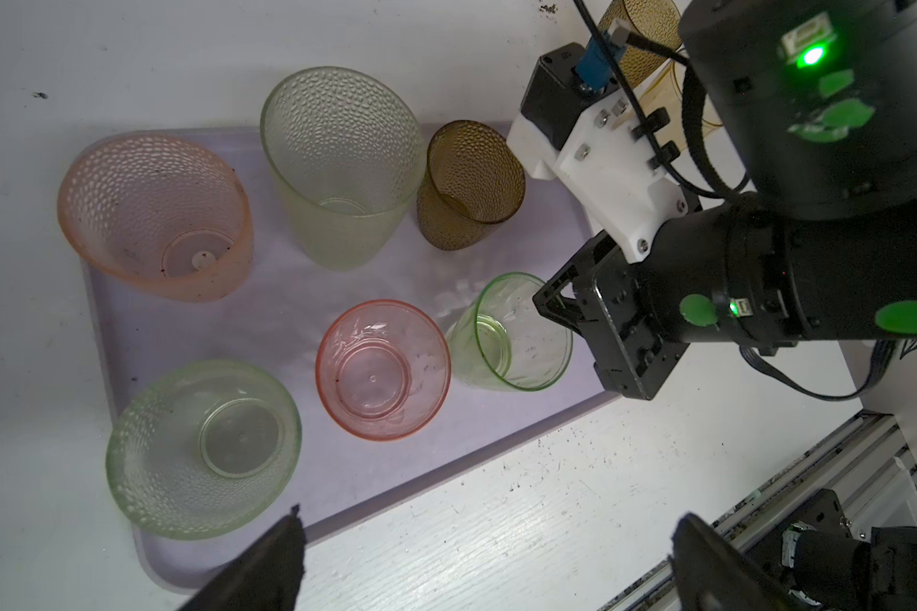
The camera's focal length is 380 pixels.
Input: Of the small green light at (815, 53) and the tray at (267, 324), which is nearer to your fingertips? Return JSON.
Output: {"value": "small green light"}
